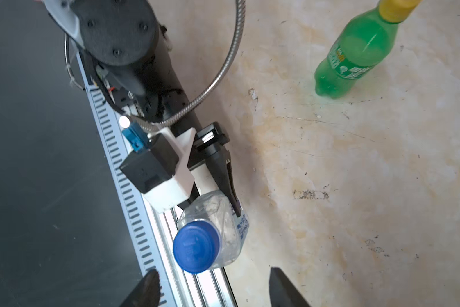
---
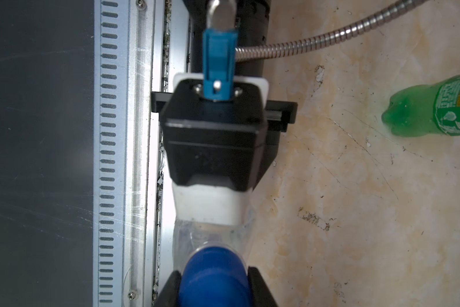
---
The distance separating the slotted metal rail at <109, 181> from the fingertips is 9 in.
